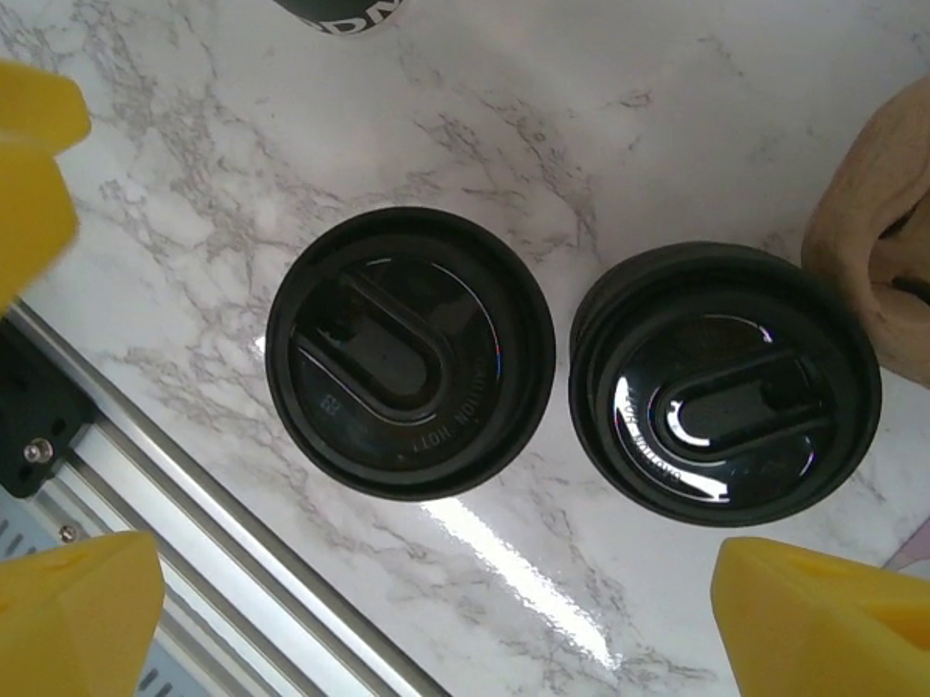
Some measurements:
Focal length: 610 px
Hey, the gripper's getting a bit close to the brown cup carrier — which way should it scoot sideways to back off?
left
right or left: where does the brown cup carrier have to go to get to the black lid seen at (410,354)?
left
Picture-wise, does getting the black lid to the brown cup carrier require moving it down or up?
up
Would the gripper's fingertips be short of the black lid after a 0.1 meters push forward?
No
